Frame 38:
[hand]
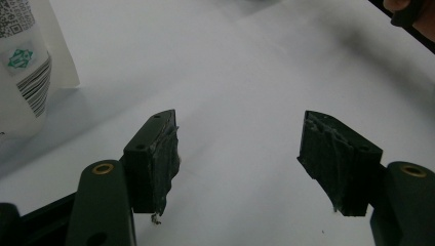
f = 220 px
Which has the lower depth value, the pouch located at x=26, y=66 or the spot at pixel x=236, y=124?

The pouch located at x=26, y=66.

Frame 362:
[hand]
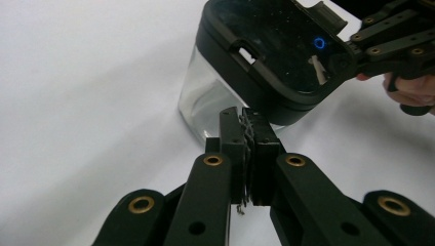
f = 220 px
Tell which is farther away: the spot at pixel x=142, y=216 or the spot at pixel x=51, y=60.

The spot at pixel x=51, y=60.

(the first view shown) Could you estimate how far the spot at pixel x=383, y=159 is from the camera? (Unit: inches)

8.9 inches.

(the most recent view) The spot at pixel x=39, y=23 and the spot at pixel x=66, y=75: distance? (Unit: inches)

2.3 inches.

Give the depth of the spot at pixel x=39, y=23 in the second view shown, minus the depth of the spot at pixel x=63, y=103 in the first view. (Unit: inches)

1.4 inches.

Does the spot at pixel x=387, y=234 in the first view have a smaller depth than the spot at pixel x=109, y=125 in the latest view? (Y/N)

Y.

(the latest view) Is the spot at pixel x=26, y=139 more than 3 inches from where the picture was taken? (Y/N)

Y.

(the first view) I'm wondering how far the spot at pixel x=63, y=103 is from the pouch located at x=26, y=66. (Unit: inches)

2.1 inches.

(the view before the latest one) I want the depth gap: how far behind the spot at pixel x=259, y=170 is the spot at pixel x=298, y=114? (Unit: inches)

1.7 inches.

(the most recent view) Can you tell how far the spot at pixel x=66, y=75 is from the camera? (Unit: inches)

6.4 inches.

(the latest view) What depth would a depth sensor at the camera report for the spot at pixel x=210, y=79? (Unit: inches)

5.1 inches.

